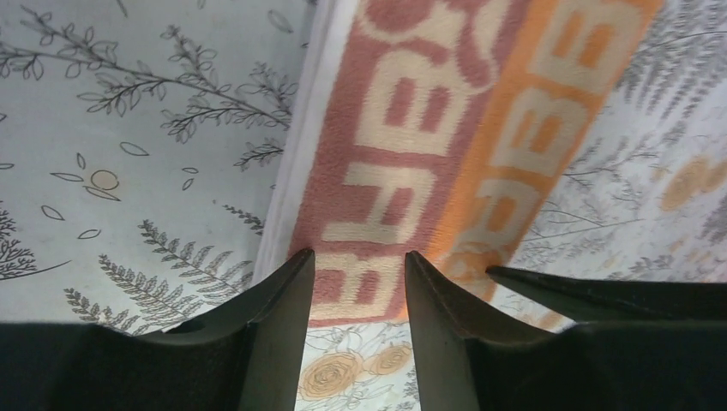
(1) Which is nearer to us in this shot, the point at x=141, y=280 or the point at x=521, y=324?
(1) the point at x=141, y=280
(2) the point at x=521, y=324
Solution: (2) the point at x=521, y=324
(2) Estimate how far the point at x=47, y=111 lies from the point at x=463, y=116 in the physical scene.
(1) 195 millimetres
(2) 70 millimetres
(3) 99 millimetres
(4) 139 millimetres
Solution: (4) 139 millimetres
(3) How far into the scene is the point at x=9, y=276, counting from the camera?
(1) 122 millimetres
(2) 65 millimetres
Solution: (1) 122 millimetres
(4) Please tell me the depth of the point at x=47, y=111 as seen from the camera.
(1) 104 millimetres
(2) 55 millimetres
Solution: (1) 104 millimetres
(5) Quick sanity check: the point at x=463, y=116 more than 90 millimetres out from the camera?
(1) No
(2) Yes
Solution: (2) Yes
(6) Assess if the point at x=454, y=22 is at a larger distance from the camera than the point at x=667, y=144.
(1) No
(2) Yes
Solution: (1) No
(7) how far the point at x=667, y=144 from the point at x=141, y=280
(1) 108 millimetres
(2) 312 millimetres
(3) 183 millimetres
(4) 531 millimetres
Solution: (2) 312 millimetres
